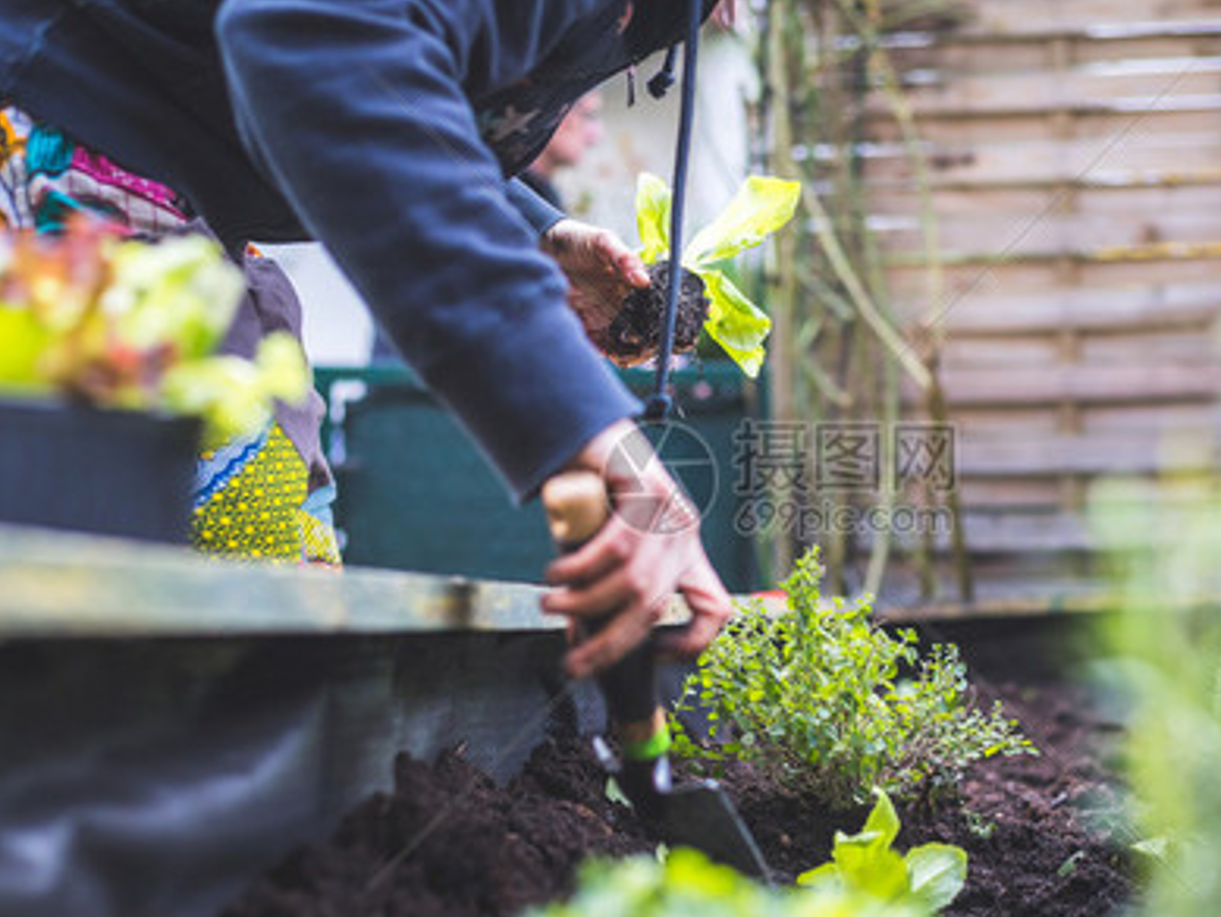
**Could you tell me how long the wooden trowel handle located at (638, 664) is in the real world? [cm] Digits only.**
15

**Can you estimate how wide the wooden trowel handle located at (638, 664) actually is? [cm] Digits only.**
4

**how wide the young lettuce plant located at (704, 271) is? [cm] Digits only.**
12

